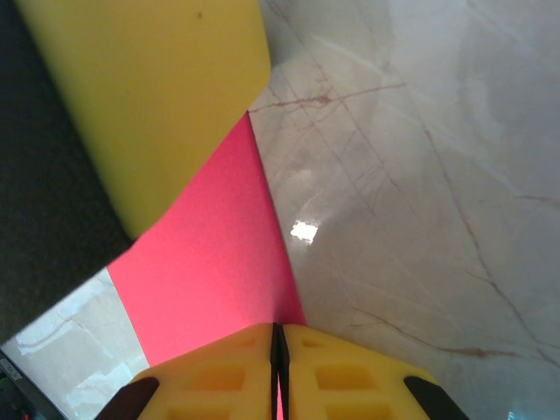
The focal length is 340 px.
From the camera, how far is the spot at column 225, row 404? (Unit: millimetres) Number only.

56

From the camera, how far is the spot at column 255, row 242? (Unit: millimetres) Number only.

86

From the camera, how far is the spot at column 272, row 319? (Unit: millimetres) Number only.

92

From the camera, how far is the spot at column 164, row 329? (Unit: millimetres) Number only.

132

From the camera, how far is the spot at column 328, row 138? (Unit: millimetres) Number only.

64

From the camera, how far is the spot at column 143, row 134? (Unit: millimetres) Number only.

38

